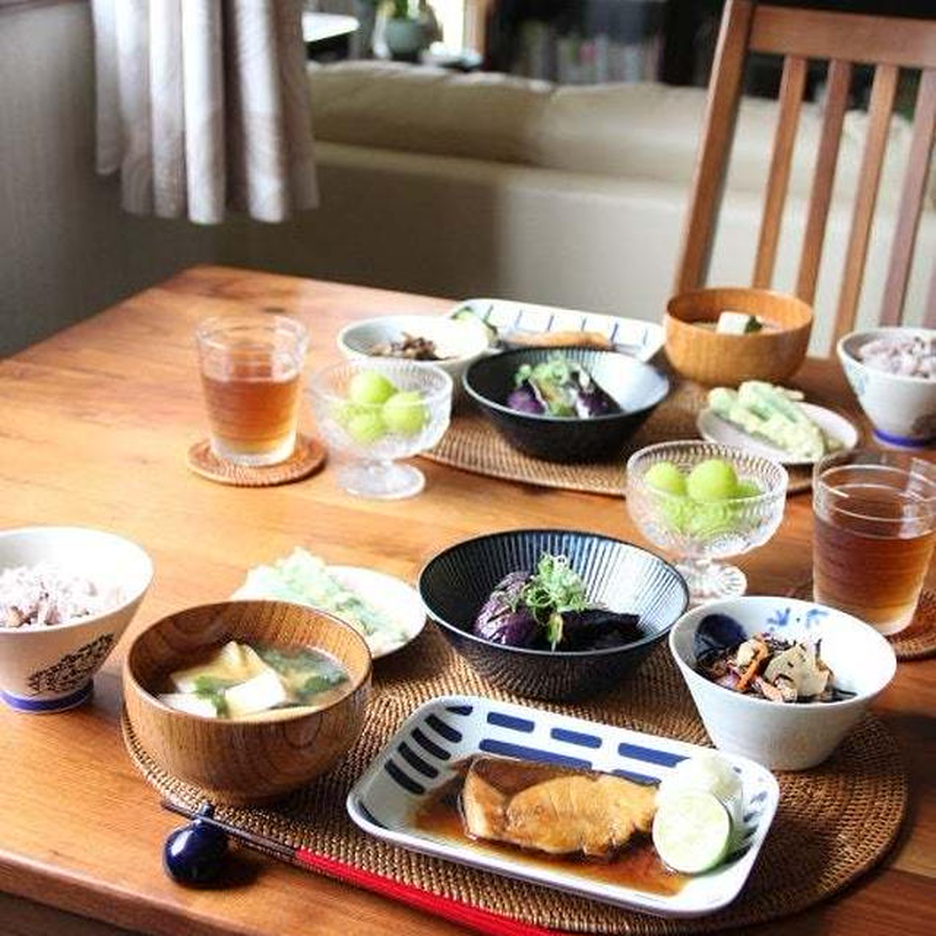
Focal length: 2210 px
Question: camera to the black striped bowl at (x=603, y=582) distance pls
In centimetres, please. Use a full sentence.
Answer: In this image, the depth of the black striped bowl at (x=603, y=582) is roughly 127.4 centimetres.

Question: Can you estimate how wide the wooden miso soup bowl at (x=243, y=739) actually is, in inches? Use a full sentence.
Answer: The physical width of the wooden miso soup bowl at (x=243, y=739) comes out to 4.6 inches.

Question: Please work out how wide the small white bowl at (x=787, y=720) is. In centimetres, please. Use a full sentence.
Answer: The small white bowl at (x=787, y=720) is approximately 10.6 centimetres in width.

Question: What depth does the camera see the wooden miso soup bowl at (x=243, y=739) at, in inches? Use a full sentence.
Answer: The distance between the lens and the wooden miso soup bowl at (x=243, y=739) is 41.1 inches.

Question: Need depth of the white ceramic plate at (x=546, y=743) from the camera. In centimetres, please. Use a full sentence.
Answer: The white ceramic plate at (x=546, y=743) is at a depth of 114.1 centimetres.

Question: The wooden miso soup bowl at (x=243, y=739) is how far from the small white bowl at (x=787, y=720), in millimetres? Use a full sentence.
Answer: The Euclidean distance from the small white bowl at (x=787, y=720) to the wooden miso soup bowl at (x=243, y=739) measures 277 millimetres.

